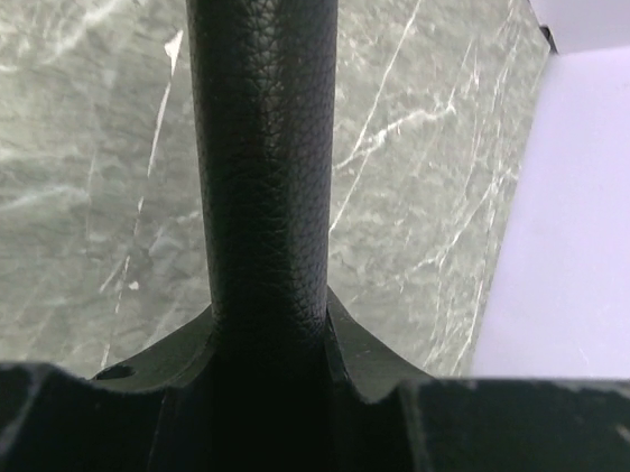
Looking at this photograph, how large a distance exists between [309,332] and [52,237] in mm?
222

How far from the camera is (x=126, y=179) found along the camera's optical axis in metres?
0.281

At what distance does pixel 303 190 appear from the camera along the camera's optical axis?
0.293ft

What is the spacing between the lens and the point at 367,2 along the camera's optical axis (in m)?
0.406

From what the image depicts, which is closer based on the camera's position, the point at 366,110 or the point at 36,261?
the point at 36,261

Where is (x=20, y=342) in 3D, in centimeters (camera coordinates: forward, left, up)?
(25.3, 17.6, -6.4)

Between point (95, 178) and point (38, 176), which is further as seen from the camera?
point (95, 178)

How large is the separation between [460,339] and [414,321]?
15.0 cm

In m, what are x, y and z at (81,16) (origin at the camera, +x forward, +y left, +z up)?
(0.247, 0.135, 0.127)

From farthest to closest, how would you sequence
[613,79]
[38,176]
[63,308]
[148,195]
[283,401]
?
[613,79], [148,195], [63,308], [38,176], [283,401]

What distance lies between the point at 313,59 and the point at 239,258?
0.137ft

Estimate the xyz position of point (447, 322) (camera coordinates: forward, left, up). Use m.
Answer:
(0.633, -0.190, -0.124)

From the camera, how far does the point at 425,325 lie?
1.934ft

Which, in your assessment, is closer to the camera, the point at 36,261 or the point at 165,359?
the point at 165,359

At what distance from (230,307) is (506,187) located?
0.683m

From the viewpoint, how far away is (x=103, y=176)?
0.271m

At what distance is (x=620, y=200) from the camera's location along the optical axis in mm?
652

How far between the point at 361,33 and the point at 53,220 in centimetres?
30.9

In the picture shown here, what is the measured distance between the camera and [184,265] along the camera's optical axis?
322 millimetres

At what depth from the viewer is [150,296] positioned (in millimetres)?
307

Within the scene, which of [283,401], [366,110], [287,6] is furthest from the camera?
[366,110]

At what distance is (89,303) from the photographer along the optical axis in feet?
0.910
